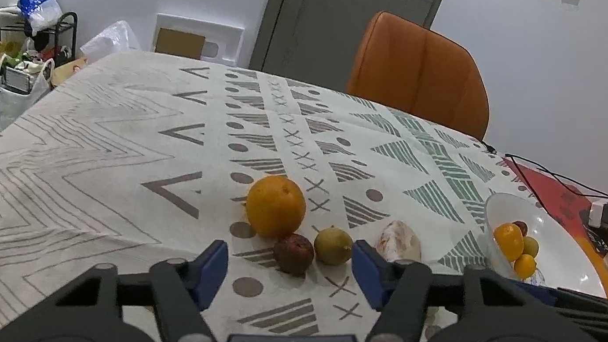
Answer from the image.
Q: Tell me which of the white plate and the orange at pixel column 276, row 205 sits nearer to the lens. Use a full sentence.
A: When the white plate and the orange at pixel column 276, row 205 are compared by distance to the camera, the closer is the orange.
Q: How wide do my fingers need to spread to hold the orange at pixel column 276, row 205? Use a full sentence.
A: The physical width of the orange at pixel column 276, row 205 comes out to 39mm.
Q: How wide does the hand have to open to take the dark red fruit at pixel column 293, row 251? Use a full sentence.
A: A grasp on the dark red fruit at pixel column 293, row 251 requires a jaw opening of about 25mm.
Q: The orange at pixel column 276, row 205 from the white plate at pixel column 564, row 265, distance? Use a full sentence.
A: Between the orange at pixel column 276, row 205 and the white plate at pixel column 564, row 265, the distance is 359mm.
